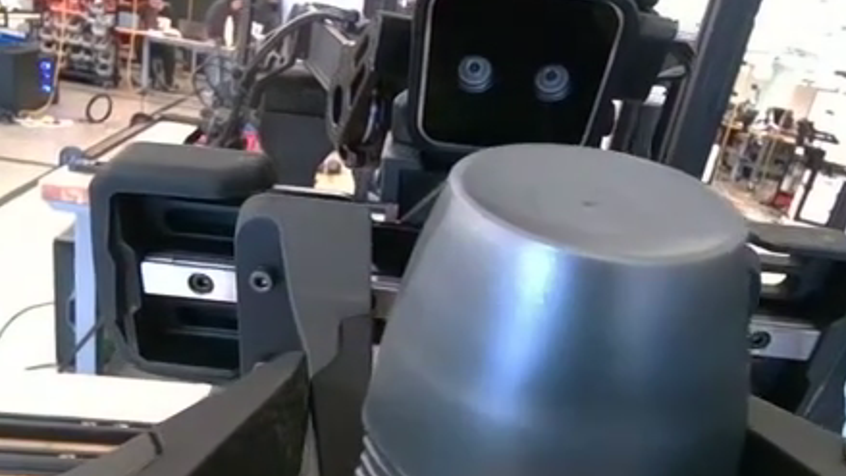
How far must I translate sideways so my jaws align with the dark grey bottle at x=555, y=409? I need it in mm. Roughly is fine.
right 3

